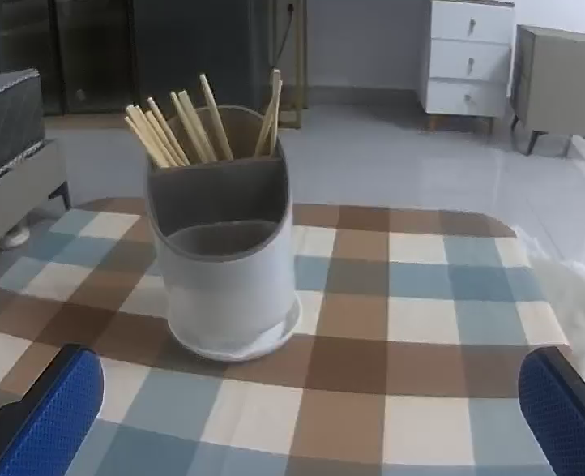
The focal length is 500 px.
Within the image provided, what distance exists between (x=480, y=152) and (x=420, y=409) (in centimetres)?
165.8

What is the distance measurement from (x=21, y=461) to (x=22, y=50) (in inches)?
96.74

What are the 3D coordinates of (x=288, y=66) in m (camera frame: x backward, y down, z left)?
(-2.274, -0.808, 0.021)

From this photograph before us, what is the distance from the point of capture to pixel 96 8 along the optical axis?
1.87 meters

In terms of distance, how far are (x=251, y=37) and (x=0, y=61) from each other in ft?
4.25

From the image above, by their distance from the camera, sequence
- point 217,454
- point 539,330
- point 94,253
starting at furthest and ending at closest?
point 94,253
point 539,330
point 217,454

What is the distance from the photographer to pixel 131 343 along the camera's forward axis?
417 mm

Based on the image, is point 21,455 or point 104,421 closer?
point 21,455

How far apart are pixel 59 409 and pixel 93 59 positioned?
223.2 centimetres

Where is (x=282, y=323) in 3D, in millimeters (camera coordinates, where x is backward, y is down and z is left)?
(-405, 70, 8)

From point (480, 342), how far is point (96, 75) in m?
2.10

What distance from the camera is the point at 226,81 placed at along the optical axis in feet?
6.22

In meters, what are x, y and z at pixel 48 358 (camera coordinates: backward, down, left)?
(-0.394, 0.108, 0.214)

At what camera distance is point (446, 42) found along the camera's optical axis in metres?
1.77

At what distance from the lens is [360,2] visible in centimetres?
216.8

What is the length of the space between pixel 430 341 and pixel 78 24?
210.2cm

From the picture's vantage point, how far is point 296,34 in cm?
218.6

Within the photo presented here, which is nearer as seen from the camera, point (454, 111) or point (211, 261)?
point (211, 261)

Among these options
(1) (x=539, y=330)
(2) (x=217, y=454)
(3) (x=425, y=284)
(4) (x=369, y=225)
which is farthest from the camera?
(4) (x=369, y=225)

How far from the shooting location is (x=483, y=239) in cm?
55.5

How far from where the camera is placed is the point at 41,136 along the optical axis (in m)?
1.21

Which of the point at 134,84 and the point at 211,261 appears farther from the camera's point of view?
the point at 134,84

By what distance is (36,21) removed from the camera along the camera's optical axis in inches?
75.37
